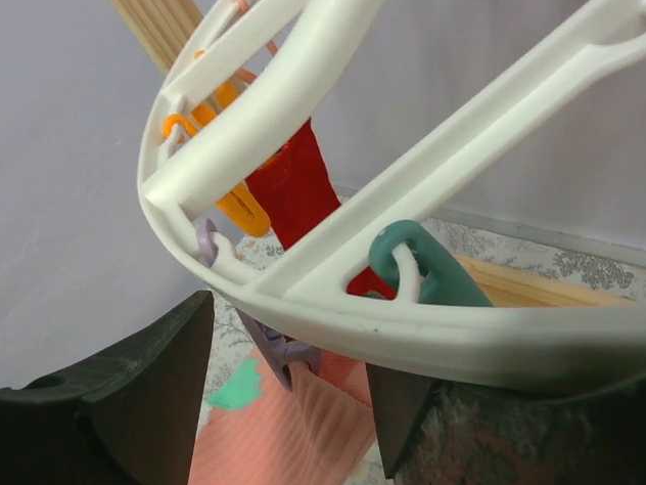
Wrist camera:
Depth-wise, the surface at x=547, y=158 or the surface at x=138, y=336: which comes first? surface at x=138, y=336
If I'm looking through this camera, how far away is the surface at x=332, y=21, in cm? Roughly is fine. Number only. 14
For this image, determine the depth of the surface at x=413, y=49. Give it in cm. Roughly is fine. Number only. 50
So how much further back is the surface at x=165, y=186 than the surface at x=388, y=211, then, in cm? Roughly is fine. Number only. 4
